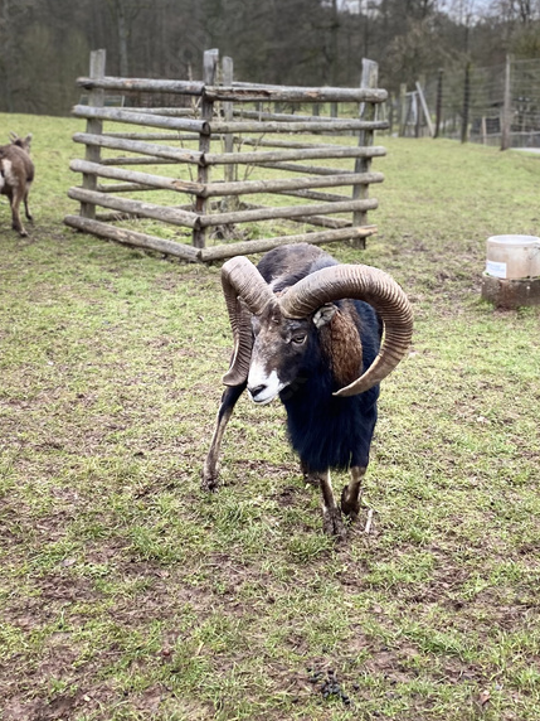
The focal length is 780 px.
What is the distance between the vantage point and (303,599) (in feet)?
10.5

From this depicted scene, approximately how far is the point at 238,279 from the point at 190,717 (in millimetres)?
1639

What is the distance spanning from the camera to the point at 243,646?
2.93 m

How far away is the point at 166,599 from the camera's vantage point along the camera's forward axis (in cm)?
320

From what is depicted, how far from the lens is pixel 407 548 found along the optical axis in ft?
11.5

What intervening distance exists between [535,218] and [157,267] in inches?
250

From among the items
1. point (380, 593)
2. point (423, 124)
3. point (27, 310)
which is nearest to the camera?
point (380, 593)

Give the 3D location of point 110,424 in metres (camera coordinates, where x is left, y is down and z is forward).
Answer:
(0.92, 0.36, 4.69)

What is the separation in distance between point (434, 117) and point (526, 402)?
29622 millimetres

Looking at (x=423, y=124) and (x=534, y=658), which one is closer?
(x=534, y=658)

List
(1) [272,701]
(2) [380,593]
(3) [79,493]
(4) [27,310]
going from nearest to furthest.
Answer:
(1) [272,701]
(2) [380,593]
(3) [79,493]
(4) [27,310]

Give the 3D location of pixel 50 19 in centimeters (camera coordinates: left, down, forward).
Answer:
(948, -1476, 3340)

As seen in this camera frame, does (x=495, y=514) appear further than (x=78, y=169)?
No

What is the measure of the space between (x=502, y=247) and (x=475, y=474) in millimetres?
3340

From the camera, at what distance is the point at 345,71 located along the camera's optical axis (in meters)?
34.9

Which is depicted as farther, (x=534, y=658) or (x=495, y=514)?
(x=495, y=514)

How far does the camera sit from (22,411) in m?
4.84

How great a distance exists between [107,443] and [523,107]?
93.9ft

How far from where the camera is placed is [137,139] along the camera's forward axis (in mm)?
10287

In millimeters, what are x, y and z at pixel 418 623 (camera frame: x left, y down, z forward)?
(-567, 986, 3024)

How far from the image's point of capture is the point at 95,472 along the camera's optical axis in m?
4.13

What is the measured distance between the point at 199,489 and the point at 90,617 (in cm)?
99

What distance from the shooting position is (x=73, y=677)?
280 centimetres
